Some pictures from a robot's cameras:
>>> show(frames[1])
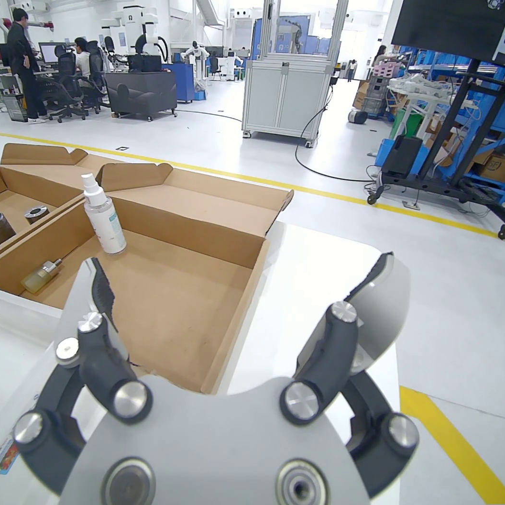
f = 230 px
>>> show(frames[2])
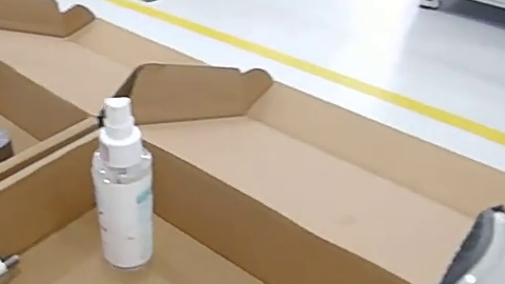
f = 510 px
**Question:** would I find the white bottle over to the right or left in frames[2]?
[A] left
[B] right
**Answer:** [A]

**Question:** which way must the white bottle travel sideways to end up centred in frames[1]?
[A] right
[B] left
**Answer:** [A]

